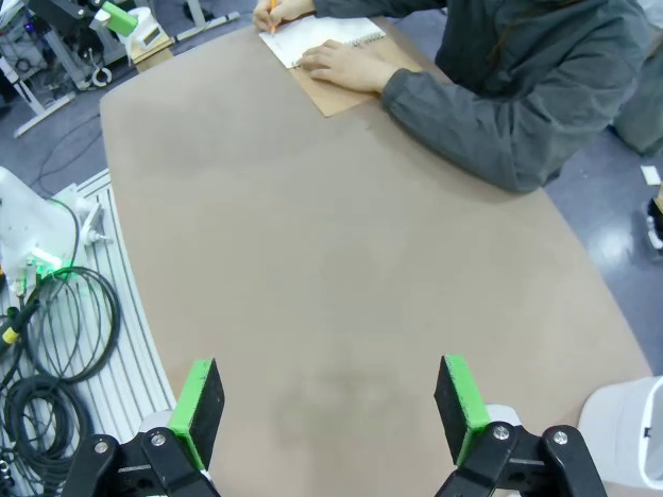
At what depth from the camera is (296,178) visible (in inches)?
21.40

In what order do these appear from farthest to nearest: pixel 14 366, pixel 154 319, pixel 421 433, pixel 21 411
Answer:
pixel 14 366 > pixel 21 411 > pixel 154 319 > pixel 421 433

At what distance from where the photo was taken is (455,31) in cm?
64.0

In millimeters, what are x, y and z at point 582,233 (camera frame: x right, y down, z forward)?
(1116, -74, 1466)

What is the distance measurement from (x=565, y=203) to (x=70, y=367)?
186.5cm

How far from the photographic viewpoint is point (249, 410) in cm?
42.5

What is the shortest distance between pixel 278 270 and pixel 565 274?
39.8cm

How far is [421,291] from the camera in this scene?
1.557 feet

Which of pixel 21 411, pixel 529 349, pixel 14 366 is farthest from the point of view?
pixel 14 366

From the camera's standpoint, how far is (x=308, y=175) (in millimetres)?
545

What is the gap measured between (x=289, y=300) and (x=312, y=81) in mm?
380

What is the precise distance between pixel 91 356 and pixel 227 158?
1.413ft

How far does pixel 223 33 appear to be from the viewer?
1.98 m

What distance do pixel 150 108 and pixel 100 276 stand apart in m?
0.32

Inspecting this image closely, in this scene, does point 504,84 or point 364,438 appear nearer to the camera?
point 364,438

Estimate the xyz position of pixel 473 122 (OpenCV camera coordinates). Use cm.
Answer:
(19.1, -17.1, 48.1)

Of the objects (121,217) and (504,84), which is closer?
(121,217)

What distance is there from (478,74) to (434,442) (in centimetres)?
63.9

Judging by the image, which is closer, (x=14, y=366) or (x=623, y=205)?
(x=14, y=366)

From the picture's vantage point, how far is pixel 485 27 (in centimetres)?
55.2

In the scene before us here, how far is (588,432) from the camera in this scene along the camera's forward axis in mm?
364

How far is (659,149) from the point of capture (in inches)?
60.13

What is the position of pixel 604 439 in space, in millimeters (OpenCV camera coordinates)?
(313, 218, 325)
